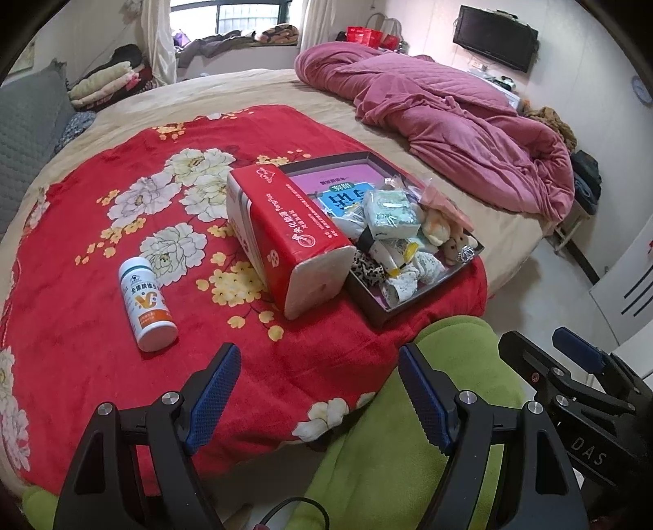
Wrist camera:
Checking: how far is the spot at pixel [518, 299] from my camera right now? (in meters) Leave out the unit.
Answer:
0.957
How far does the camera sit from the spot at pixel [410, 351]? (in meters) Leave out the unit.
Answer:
0.107
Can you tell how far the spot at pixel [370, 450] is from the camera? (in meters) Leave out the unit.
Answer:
0.218
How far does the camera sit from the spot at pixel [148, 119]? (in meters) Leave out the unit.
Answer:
0.645
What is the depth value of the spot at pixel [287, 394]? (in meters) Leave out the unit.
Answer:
0.219
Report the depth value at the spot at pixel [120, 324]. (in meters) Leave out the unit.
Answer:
0.227
